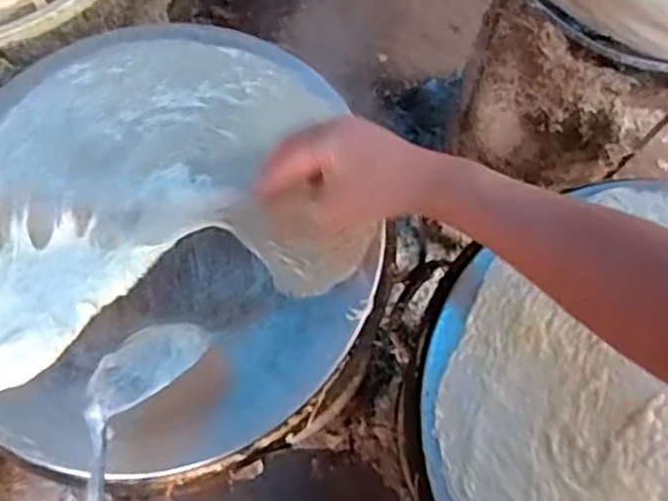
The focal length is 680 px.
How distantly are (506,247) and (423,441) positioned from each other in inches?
7.09

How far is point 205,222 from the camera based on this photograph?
53.5cm

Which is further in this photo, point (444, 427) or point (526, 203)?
point (444, 427)

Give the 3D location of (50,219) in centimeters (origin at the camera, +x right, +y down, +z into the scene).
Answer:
(-22.3, -2.5, 52.6)

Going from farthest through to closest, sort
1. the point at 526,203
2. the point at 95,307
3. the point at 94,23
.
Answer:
1. the point at 94,23
2. the point at 95,307
3. the point at 526,203

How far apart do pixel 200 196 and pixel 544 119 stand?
1.628 feet

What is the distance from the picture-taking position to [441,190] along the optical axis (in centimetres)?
43.3

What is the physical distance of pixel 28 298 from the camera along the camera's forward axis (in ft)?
1.646

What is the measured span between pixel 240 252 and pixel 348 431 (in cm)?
52.1

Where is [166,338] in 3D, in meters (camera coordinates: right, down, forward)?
(-0.107, 0.055, 0.433)

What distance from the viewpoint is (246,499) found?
1.313 meters

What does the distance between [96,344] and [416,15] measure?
130.6 cm

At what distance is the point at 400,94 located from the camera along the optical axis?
156.7 cm

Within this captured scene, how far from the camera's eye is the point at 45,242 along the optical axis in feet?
1.700

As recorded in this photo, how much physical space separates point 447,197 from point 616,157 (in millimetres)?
543

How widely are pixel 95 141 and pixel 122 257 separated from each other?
11.1 cm

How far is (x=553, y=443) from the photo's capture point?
51.6 cm

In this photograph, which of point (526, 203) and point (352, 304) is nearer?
point (526, 203)

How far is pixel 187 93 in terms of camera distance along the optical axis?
577mm

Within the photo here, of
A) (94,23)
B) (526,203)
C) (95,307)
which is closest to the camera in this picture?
(526,203)

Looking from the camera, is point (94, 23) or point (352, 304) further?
point (94, 23)

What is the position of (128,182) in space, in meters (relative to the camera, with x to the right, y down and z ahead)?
(-0.167, -0.055, 0.542)

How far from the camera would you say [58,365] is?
1.675ft
